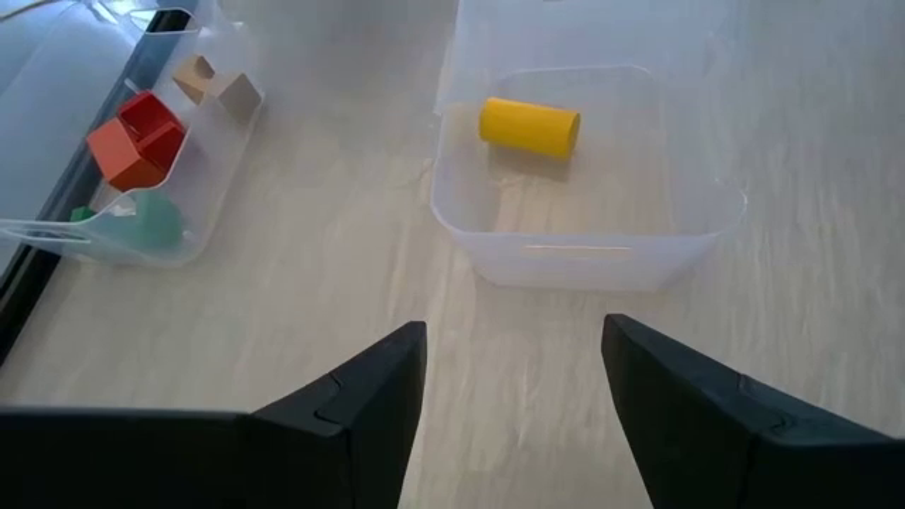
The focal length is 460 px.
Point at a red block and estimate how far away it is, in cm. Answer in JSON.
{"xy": [140, 137], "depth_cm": 34.8}
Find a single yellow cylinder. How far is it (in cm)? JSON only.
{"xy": [528, 126], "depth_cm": 29.1}
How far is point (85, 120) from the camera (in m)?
0.377
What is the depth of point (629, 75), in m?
0.329
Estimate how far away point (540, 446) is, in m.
0.239
